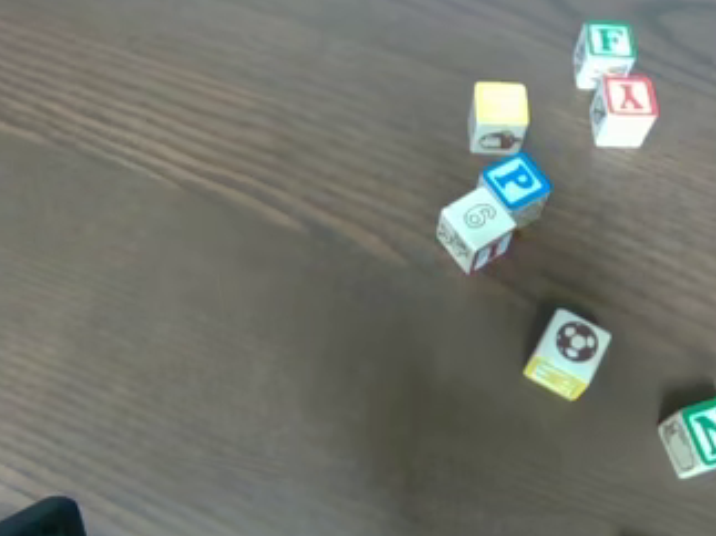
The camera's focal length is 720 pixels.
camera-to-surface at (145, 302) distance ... 39.2 cm
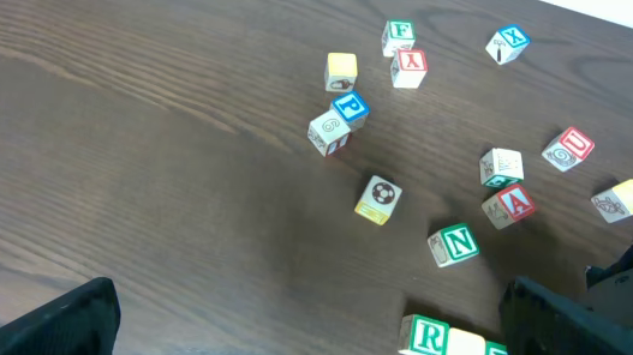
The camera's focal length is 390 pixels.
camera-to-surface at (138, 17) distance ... 44.9 cm
